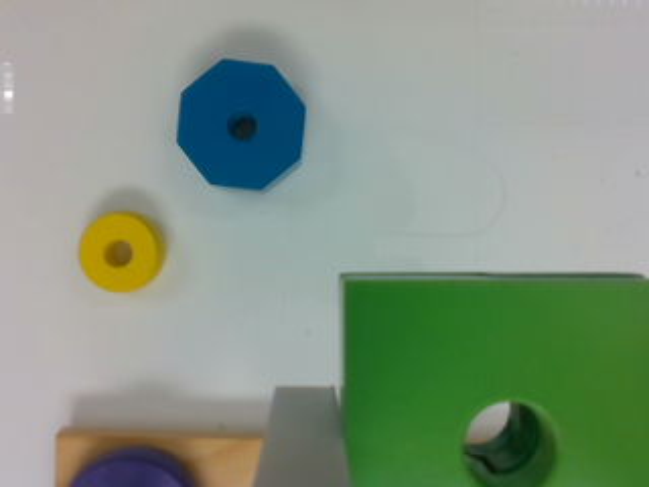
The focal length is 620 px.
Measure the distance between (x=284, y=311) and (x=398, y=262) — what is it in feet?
0.248

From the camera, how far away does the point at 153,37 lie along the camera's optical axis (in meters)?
0.373

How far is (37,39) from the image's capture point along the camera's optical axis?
37.2cm

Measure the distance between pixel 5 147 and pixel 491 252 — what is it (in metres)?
0.298

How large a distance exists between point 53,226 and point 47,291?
0.128 feet

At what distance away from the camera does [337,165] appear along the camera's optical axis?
377 mm

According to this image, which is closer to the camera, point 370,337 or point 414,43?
point 370,337

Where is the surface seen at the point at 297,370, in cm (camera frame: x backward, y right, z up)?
(-38.0, -1.8, -7.8)

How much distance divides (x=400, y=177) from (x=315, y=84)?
76 millimetres

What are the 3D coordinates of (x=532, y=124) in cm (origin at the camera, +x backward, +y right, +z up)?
(-38.0, 12.5, 7.1)

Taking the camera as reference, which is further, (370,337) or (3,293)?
(3,293)

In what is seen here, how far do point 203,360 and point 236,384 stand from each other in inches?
0.97

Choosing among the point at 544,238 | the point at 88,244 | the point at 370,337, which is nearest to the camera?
the point at 370,337

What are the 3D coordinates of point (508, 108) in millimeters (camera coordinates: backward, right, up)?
(-379, 110, 81)

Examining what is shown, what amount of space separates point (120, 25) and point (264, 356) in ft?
0.708

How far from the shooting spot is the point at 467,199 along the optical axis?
14.95 inches

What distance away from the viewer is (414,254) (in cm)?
38.0

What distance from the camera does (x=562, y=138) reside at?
380 mm

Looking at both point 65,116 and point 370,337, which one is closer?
point 370,337

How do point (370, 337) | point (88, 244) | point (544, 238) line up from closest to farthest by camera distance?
point (370, 337) → point (88, 244) → point (544, 238)

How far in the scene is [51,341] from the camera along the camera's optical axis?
0.376 meters

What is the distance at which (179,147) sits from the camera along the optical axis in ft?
1.146

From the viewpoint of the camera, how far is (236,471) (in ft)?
1.181
